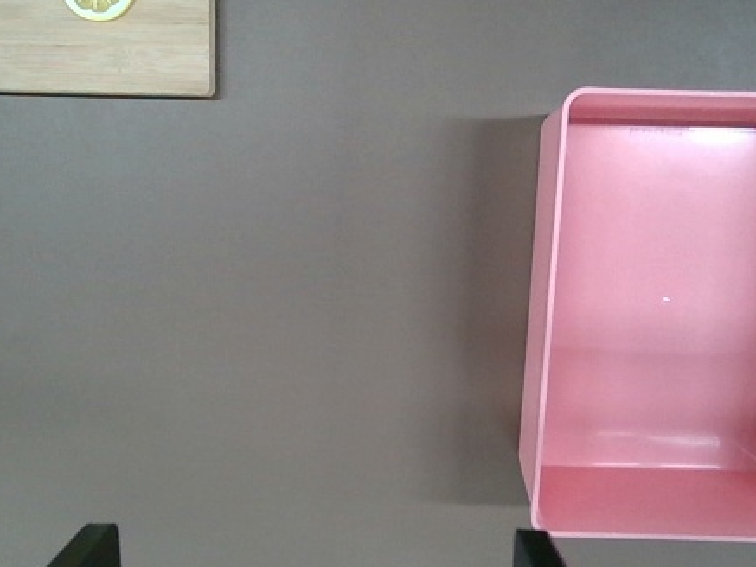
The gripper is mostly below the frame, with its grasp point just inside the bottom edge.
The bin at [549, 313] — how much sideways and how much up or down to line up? 13.7 cm right / 1.5 cm up
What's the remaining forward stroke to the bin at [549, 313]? 29.6 cm
